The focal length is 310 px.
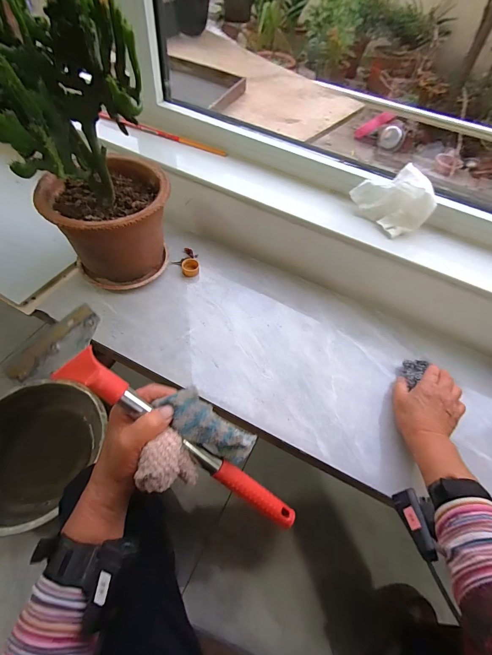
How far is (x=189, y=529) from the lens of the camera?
0.784 meters

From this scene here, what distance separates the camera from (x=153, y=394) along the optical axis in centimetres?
34.8

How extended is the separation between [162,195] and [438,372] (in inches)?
20.62

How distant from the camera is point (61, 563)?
29.4 cm

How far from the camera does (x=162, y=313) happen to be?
0.582m

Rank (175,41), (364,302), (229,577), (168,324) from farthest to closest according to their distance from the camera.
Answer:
(175,41)
(229,577)
(364,302)
(168,324)

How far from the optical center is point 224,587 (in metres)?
0.729

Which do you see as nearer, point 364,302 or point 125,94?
point 125,94

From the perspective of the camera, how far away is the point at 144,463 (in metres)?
0.312

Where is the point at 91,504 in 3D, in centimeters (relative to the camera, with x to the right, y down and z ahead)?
(-15.6, 17.9, 31.8)

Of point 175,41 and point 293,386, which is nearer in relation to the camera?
point 293,386

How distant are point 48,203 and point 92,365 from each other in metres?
0.332

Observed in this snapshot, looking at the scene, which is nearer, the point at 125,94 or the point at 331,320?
the point at 125,94

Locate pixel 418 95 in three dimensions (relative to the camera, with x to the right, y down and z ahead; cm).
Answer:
(117.9, -159.0, 215.2)

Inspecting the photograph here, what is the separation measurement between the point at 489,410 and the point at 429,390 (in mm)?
157

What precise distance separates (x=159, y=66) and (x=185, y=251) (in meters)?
0.367

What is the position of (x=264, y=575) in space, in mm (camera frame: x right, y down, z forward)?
(44, 591, 747)

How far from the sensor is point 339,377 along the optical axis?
0.529 m

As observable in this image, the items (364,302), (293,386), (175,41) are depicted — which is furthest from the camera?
(175,41)

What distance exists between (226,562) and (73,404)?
63.9 centimetres

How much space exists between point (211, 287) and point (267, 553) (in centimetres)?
66.6

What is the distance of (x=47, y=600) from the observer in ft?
0.956

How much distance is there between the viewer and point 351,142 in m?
2.467
